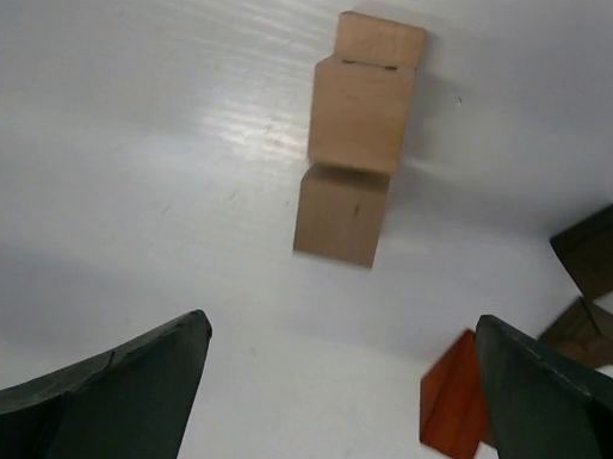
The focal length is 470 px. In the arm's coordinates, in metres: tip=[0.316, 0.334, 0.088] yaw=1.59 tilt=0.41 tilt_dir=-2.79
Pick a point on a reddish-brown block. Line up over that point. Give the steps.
Reddish-brown block: pixel (454, 426)
Spot straight below the gripper: (368, 234)
Gap right in the image: about 0.044 m
Gap up in the image: about -0.083 m
Image right, in the arm's axes = (cos(yaw), sin(yaw)) = (cos(1.59), sin(1.59)) = (-0.019, 1.000)
Image up, in the arm's axes = (-sin(yaw), cos(yaw)) = (-1.000, -0.019)
Move = gap right * image right + gap up * image up = 0.044 * (-0.019, 1.000) + (-0.083) * (-1.000, -0.019) = (0.082, 0.046) m
Target = tip + move = (0.316, 0.334) + (0.082, 0.046) = (0.398, 0.380) m
Length of the move = sqrt(0.082^2 + 0.046^2) = 0.094 m
Already lined up (within 0.02 m)? 0.094 >= 0.02, so no
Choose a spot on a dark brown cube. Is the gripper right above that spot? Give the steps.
Dark brown cube: pixel (589, 334)
Spot straight below the gripper: (368, 234)
Gap right in the image: about 0.095 m
Gap up in the image: about -0.030 m
Image right, in the arm's axes = (cos(yaw), sin(yaw)) = (cos(1.59), sin(1.59)) = (-0.019, 1.000)
Image up, in the arm's axes = (-sin(yaw), cos(yaw)) = (-1.000, -0.019)
Move = gap right * image right + gap up * image up = 0.095 * (-0.019, 1.000) + (-0.030) * (-1.000, -0.019) = (0.028, 0.096) m
Target = tip + move = (0.316, 0.334) + (0.028, 0.096) = (0.344, 0.430) m
Length of the move = sqrt(0.028^2 + 0.096^2) = 0.100 m
Lined up (within 0.02 m)? 0.100 >= 0.02, so no
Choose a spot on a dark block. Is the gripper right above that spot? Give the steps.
Dark block: pixel (602, 253)
Spot straight below the gripper: (368, 234)
Gap right in the image: about 0.096 m
Gap up in the image: about 0.003 m
Image right, in the arm's axes = (cos(yaw), sin(yaw)) = (cos(1.59), sin(1.59)) = (-0.019, 1.000)
Image up, in the arm's axes = (-sin(yaw), cos(yaw)) = (-1.000, -0.019)
Move = gap right * image right + gap up * image up = 0.096 * (-0.019, 1.000) + 0.003 * (-1.000, -0.019) = (-0.005, 0.096) m
Target = tip + move = (0.316, 0.334) + (-0.005, 0.096) = (0.311, 0.430) m
Length of the move = sqrt((-0.005)^2 + 0.096^2) = 0.096 m
Lined up (within 0.02 m)? 0.096 >= 0.02, so no
